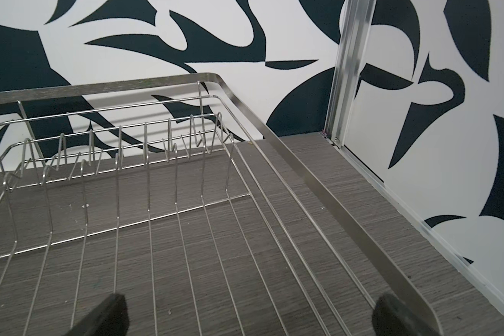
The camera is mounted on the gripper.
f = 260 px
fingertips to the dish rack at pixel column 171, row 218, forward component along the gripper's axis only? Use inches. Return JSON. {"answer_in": 7.6}
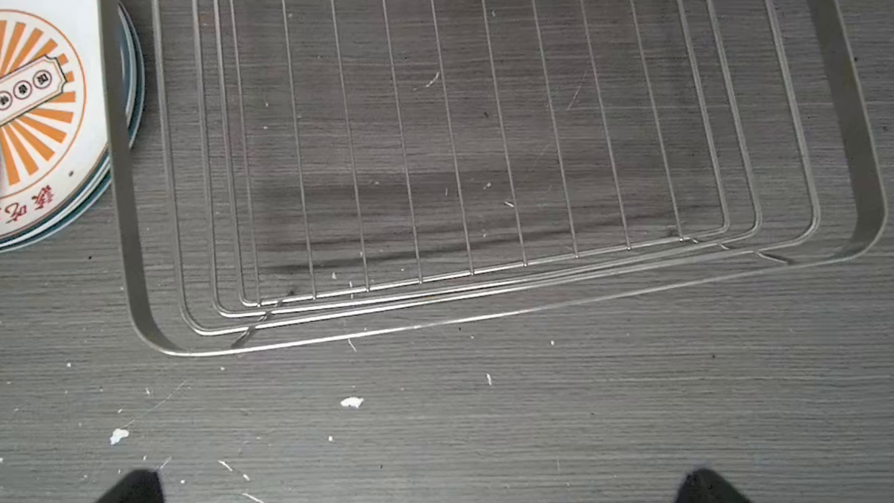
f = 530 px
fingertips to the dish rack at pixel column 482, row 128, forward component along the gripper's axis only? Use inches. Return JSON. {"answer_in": 10.1}
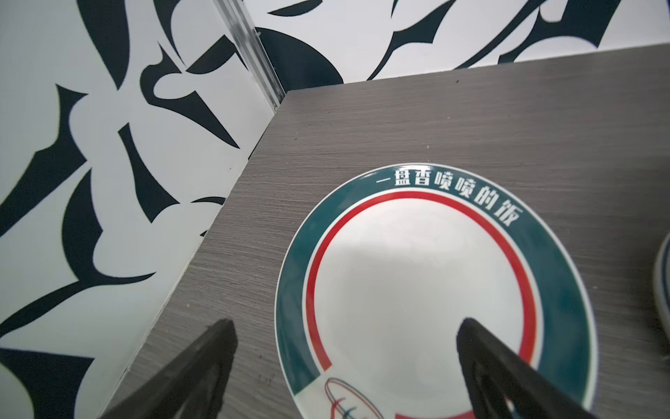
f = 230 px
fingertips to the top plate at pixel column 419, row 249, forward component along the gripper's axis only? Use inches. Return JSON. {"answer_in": 3.7}
